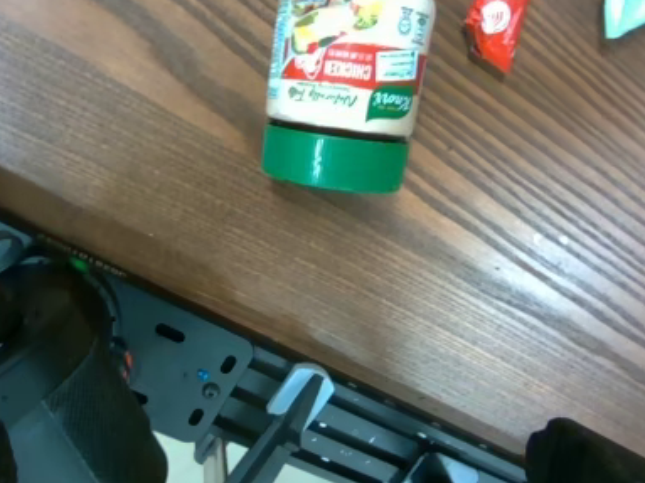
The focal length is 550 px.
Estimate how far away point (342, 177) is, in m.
0.230
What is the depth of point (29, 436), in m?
0.131
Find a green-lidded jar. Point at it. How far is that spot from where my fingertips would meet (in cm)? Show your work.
Where the fingertips would meet: pixel (273, 449), depth ≈ 9.5 cm
Green-lidded jar: pixel (354, 15), depth ≈ 20.9 cm
Ahead = object depth - fingertip depth = 20.9 - 9.5 = 11.4 cm
Right of the fingertips ≈ 3.0 cm
Down from the fingertips ≈ -12.6 cm
Total distance = √(ahead² + right² + down²) = √(11.4² + 3.0² + (-12.6)²) = 17.3 cm
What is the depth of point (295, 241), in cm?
30.1
